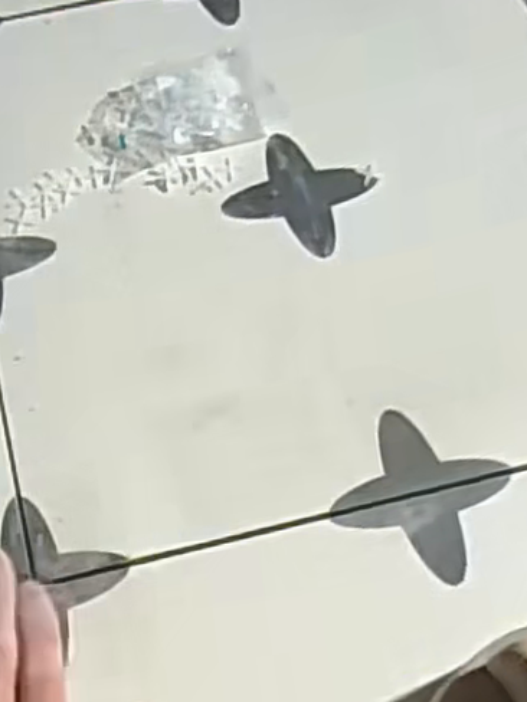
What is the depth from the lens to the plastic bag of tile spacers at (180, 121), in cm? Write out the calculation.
Edges: (76, 140), (250, 90)
Real span parallel to the image plane ≈ 11.7 cm
Apparent span = √((250 − 76)² + (140 − 90)²) = 181 px
Focal length ≈ 990 px
Distance = focal length × real span / apparent span = 990 × 11.7 / 181 = 64.0 cm
